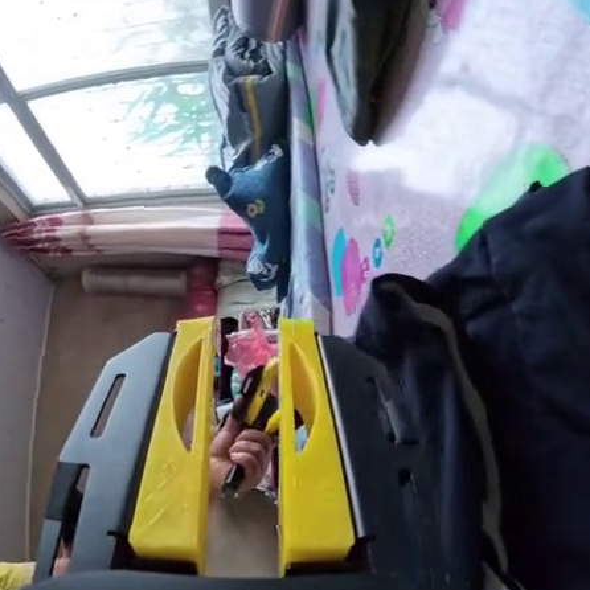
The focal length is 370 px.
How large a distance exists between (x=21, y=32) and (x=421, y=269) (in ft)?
8.257

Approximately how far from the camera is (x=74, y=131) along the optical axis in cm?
225.4

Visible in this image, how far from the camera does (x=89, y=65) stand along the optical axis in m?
1.840

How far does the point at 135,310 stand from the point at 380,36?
366.8cm

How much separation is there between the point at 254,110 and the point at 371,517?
1494 millimetres

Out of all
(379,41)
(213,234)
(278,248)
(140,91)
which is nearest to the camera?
(379,41)

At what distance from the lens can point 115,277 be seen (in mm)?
3467

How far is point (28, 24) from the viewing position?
146.9 cm

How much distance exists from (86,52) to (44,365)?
304.2 centimetres

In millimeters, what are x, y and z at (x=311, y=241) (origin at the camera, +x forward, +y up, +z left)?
(1052, 150, -48)

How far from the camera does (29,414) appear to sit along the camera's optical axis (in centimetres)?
301.9

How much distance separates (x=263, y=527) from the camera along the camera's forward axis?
105.75 inches

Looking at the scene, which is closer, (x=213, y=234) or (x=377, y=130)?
(x=377, y=130)

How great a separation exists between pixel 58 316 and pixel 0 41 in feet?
9.174

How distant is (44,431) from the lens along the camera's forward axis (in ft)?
10.085

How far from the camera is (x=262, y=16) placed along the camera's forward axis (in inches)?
46.35

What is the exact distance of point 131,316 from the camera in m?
3.592

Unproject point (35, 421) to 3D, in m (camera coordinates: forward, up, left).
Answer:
(3.086, -1.277, 2.658)

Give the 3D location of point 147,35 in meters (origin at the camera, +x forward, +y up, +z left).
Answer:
(1.758, 1.518, 0.777)

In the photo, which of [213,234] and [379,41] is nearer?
[379,41]

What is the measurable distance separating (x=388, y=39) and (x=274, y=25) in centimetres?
103.6

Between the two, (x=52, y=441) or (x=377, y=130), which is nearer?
(x=377, y=130)

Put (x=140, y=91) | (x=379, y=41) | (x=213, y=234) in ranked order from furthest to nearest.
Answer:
(x=213, y=234), (x=140, y=91), (x=379, y=41)
